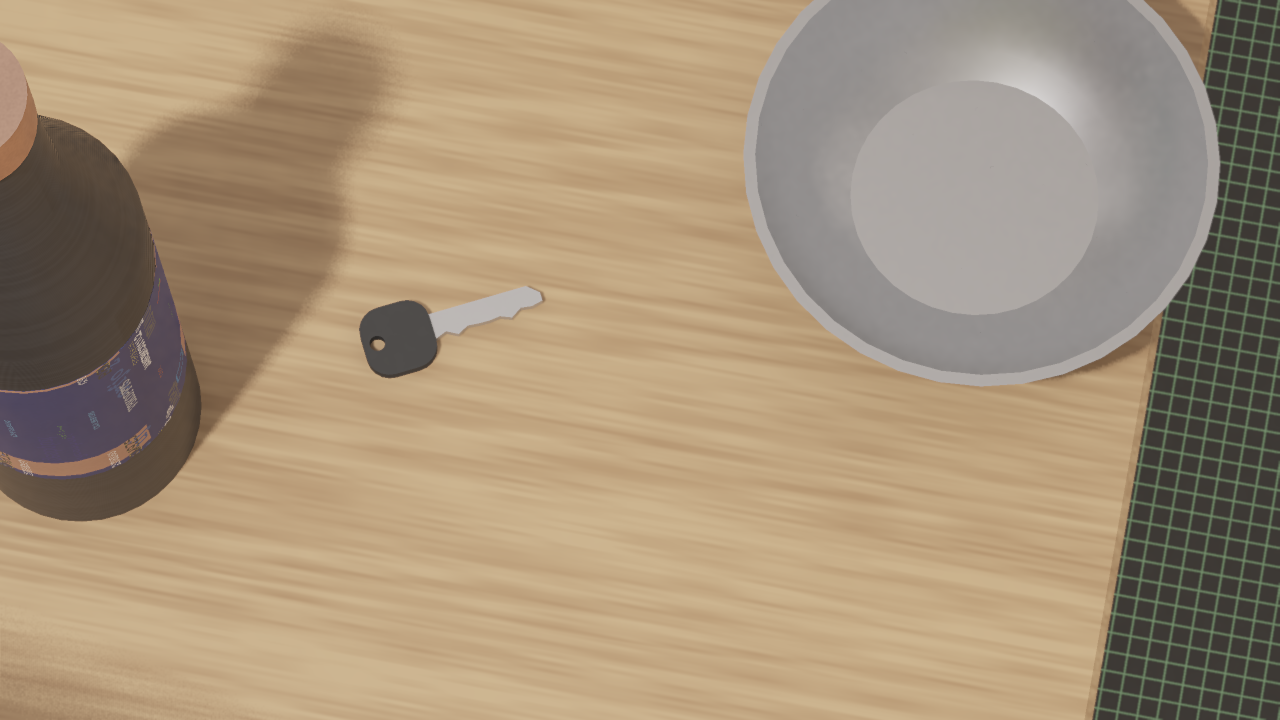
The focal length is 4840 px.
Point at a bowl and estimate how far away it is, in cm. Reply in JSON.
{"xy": [981, 178], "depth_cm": 125.0}
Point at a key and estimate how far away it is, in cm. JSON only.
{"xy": [424, 329], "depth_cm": 124.0}
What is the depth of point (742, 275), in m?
1.247
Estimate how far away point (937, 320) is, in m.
1.236
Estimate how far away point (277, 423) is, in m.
1.236
